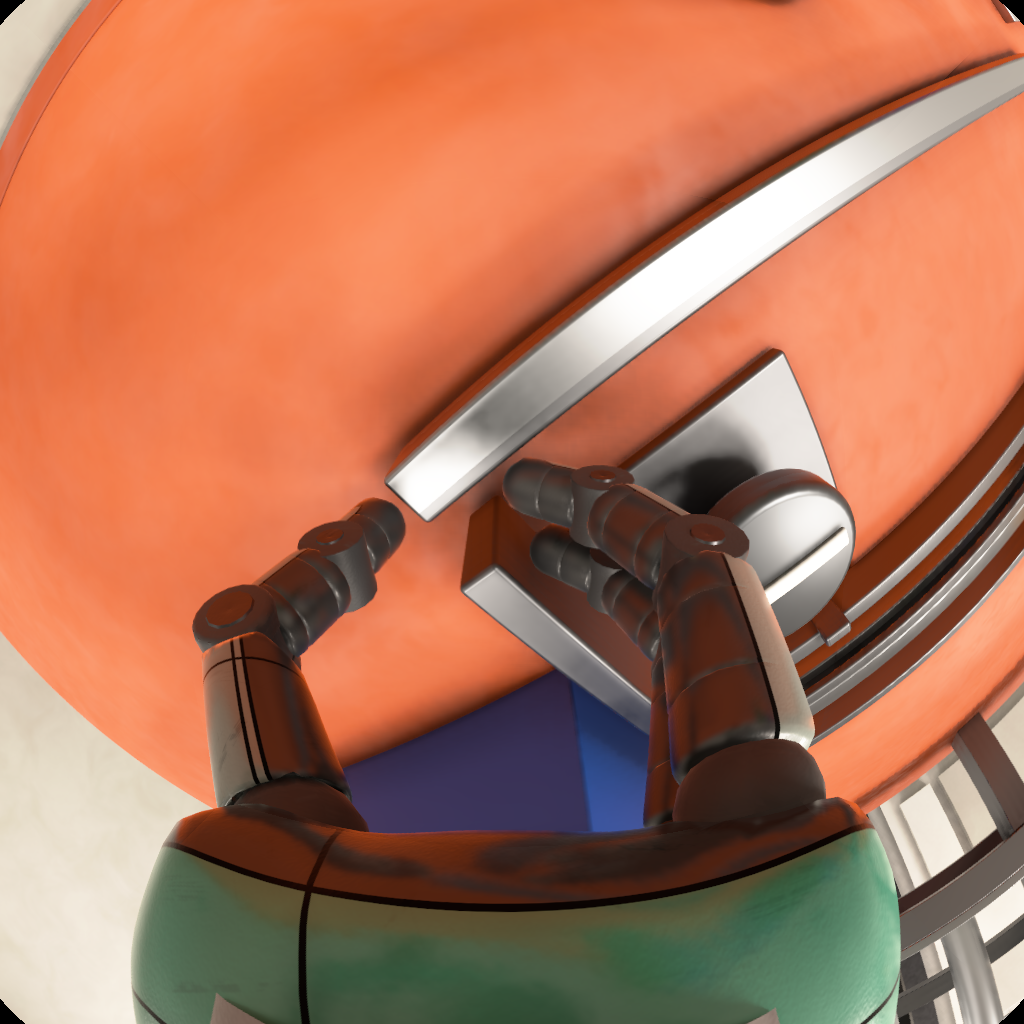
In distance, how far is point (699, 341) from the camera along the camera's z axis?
12.8cm

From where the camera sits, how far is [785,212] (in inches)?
3.22

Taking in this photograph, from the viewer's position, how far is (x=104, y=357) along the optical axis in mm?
118

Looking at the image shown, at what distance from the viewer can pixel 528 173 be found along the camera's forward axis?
10.2 cm

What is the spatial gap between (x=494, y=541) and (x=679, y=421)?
0.251ft

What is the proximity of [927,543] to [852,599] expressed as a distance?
5.5 centimetres

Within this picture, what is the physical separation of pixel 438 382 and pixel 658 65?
5.50 inches

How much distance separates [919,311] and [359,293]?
0.765 feet

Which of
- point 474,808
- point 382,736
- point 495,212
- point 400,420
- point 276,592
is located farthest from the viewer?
point 382,736

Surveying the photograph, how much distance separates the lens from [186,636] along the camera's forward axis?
19.5 centimetres

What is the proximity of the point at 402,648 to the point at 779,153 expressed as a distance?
0.263 m

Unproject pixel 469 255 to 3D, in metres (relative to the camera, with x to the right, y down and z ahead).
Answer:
(-0.013, -0.079, 0.115)

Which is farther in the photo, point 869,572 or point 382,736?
point 382,736

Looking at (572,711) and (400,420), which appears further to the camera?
(572,711)

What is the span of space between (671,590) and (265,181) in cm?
16.9

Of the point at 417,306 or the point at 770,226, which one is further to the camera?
the point at 417,306

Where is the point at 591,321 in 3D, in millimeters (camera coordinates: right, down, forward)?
(20, -49, 100)

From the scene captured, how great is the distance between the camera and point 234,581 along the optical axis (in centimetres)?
17.4

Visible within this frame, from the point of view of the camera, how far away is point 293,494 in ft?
0.502

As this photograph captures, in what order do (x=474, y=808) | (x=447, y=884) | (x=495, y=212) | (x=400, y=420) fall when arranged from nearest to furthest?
(x=447, y=884)
(x=495, y=212)
(x=400, y=420)
(x=474, y=808)

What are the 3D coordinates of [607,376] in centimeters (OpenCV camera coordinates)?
(2.5, -3.6, 10.8)

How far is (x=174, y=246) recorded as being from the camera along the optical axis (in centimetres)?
10.2

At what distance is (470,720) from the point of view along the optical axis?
0.696 ft
